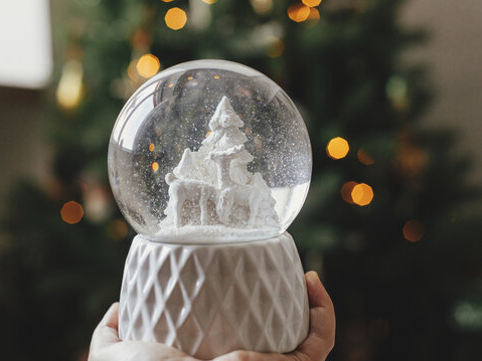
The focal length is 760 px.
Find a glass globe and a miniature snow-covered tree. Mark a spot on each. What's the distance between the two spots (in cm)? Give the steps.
Glass globe: at (210, 155), depth ≈ 36.3 cm
Miniature snow-covered tree: at (218, 184), depth ≈ 36.2 cm
Offset in the image plane ≈ 1.5 cm
Depth offset = 36.3 - 36.2 = 0.1 cm
Total distance = √(offset in the image plane² + depth offset²) = √(1.5² + 0.1²) = 1.5 cm
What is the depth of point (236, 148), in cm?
36.1
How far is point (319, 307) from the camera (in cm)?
38.0
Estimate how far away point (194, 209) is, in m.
0.359
